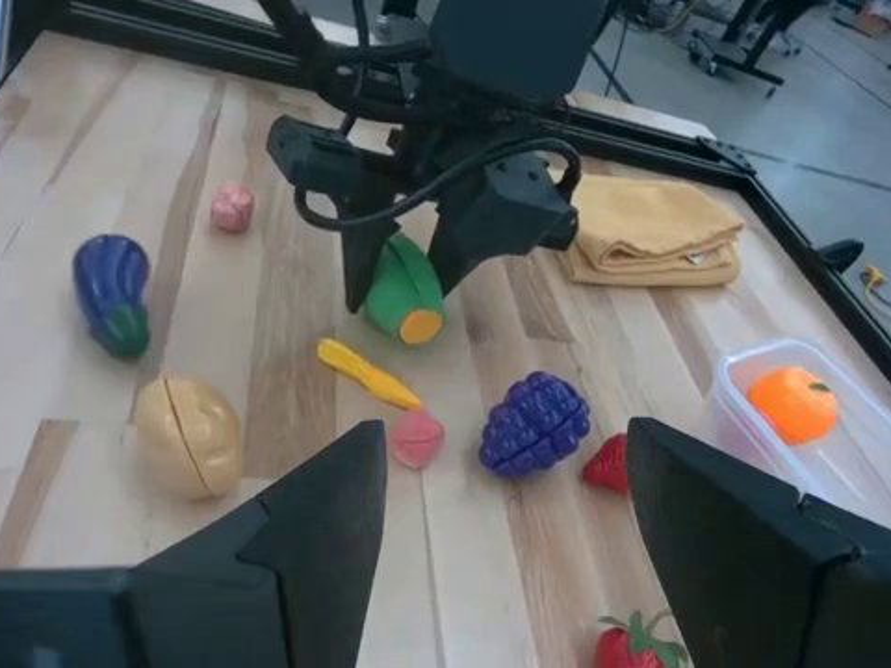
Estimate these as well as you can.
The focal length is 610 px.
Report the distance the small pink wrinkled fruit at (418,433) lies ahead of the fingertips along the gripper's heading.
17.7 centimeters

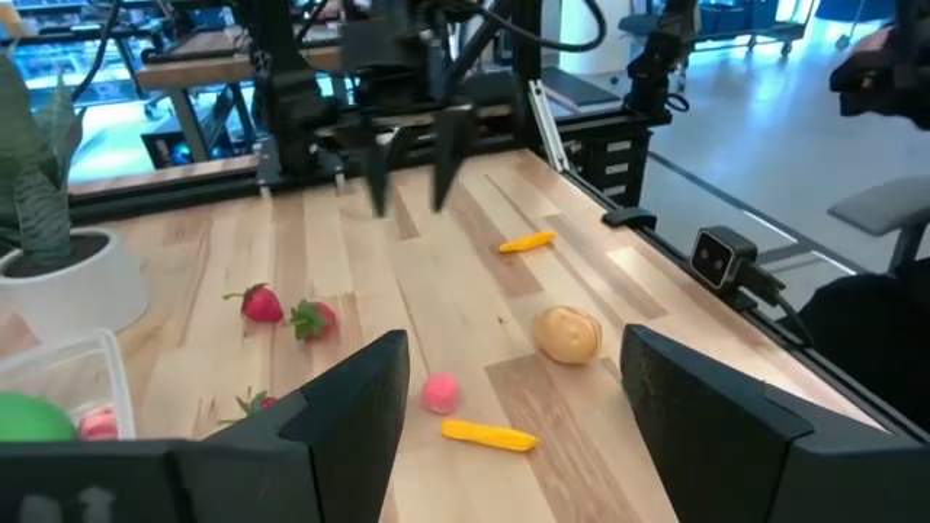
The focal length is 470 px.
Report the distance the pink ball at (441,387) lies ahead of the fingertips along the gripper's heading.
19.3 centimeters

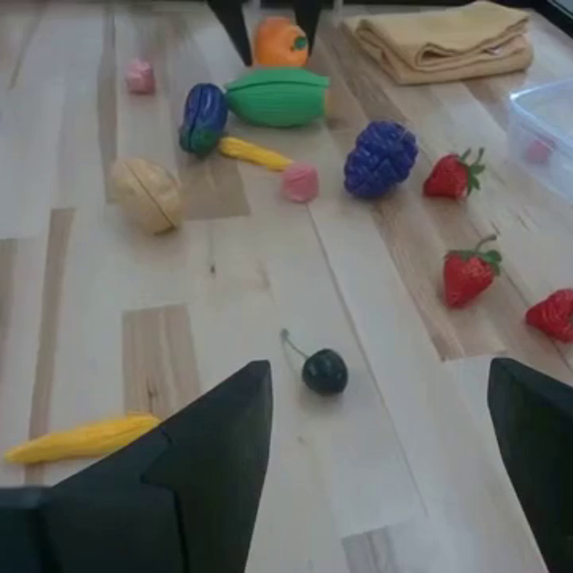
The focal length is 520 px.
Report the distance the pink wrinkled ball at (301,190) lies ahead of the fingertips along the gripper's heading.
29.1 centimeters

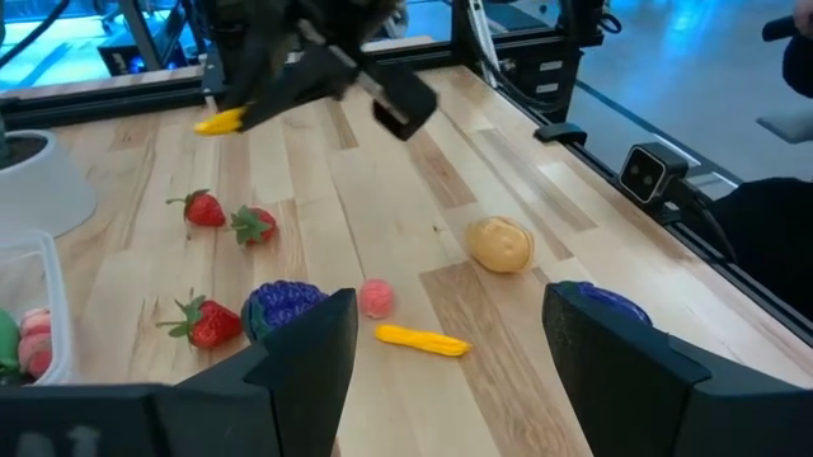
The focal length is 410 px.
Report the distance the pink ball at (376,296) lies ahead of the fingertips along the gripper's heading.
17.3 centimeters

